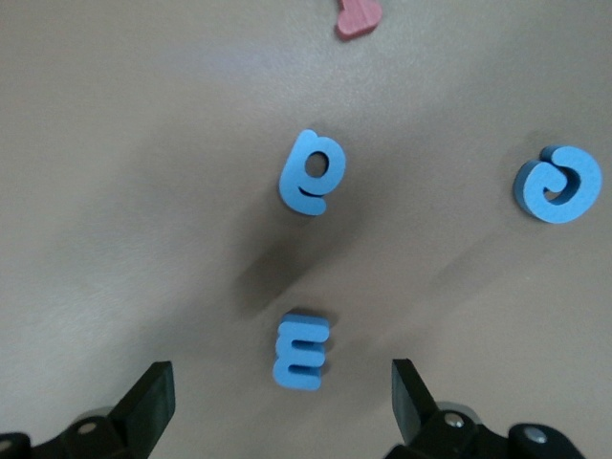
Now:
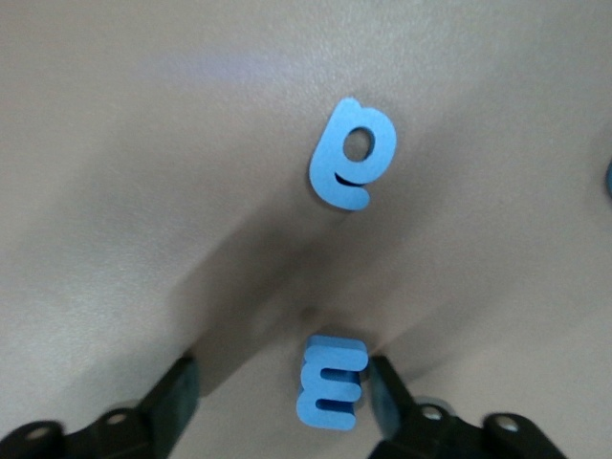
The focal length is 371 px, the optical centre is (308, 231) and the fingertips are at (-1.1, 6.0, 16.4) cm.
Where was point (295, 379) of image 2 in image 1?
[271, 349]
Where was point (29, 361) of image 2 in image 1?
[59, 336]
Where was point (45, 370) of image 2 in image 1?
[72, 343]
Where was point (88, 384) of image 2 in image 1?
[105, 355]
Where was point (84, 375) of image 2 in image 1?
[102, 347]
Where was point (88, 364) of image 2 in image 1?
[105, 339]
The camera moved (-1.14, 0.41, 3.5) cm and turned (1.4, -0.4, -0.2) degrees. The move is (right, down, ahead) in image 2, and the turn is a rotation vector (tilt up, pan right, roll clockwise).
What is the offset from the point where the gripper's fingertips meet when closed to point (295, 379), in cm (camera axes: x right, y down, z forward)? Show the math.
Same point in image 1: (271, 349)
Lens distortion: small
With the camera's turn undone = (271, 349) rotated by (-1.4, 0.4, 0.2) degrees = (273, 359)
Disparity in x = 273 − 295 = -22 px
Pixels from centre = 273 − 308 = -35 px
Depth = (focal length × move right − pixels from centre × move ahead) / disparity = (371 × (-1.14) − (-35) × 3.5) / (-22) = (-422.94 − (-122.5)) / (-22) = -300.44 / (-22) = 13.7 cm
Right of the camera = (x − centre x) × depth / focal length = (295 − 308) × 13.7 / 371 = -0.5 cm
Down from the camera = (y − centre y) × depth / focal length = (379 − 231) × 13.7 / 371 = 5.5 cm
Offset = (right, down, depth) − fingertips = (-0.5, 5.5, 13.7) − (-1.1, 6.0, 16.4) = (0.6, -0.5, -2.7) cm
Between the fingers? maybe
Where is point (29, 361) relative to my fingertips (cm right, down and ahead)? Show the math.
Same point in image 1: (59, 336)
Lens distortion: small
With the camera's turn undone = (59, 336) rotated by (-1.4, 0.4, 0.2) degrees = (61, 344)
Disparity in x = 61 − 29 = 32 px
Pixels from centre = 61 − 308 = -247 px
Depth = (focal length × move right − pixels from centre × move ahead) / disparity = (371 × (-1.14) − (-247) × 3.5) / 32 = (-422.94 − (-864.5)) / 32 = 441.56 / 32 = 13.8 cm
Right of the camera = (x − centre x) × depth / focal length = (29 − 308) × 13.8 / 371 = -10.4 cm
Down from the camera = (y − centre y) × depth / focal length = (361 − 231) × 13.8 / 371 = 4.8 cm
Offset = (right, down, depth) − fingertips = (-10.4, 4.8, 13.8) − (-1.1, 6.0, 16.4) = (-9.3, -1.2, -2.6) cm
Between the fingers? no
